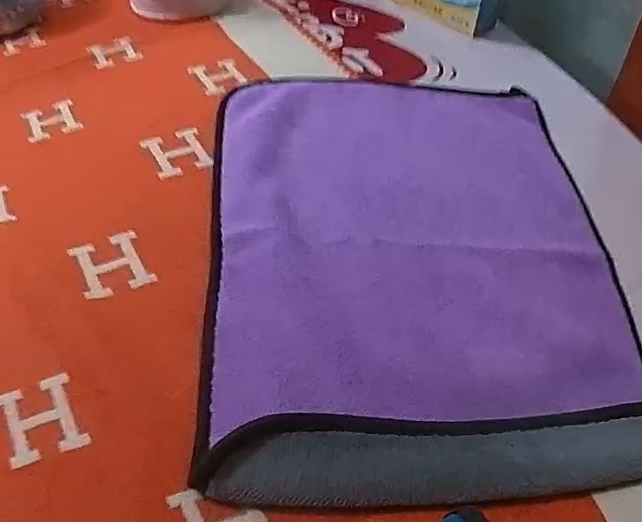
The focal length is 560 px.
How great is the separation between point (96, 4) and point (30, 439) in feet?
1.678

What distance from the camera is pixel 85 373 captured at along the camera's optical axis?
0.924 feet

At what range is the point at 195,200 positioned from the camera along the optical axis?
1.219ft

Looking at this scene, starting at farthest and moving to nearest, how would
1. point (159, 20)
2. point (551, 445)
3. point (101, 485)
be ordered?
point (159, 20) → point (551, 445) → point (101, 485)

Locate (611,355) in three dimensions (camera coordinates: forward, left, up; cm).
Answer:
(33.0, -19.4, -5.2)

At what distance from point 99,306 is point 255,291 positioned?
0.303ft

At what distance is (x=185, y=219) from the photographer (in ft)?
1.179

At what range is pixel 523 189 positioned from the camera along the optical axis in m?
0.417

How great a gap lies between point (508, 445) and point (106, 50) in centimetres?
47.9

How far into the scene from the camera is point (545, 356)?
321mm

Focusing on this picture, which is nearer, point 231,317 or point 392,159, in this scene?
point 231,317

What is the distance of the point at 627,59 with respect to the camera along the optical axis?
1.720ft

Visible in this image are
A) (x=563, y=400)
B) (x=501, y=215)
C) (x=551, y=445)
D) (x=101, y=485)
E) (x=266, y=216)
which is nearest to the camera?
(x=101, y=485)

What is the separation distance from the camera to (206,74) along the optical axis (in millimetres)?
472

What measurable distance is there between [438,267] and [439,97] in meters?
0.197

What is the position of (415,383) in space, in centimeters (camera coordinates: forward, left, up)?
(29.7, -5.2, -6.4)

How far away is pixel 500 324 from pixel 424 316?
0.051 metres

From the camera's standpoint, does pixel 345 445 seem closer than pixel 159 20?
Yes

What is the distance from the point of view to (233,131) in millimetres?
410

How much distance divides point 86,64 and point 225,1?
168 millimetres

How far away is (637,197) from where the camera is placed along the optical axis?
0.450 metres

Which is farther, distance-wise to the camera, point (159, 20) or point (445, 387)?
point (159, 20)

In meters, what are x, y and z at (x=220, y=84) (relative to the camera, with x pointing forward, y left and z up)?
(0.464, 0.080, 0.154)
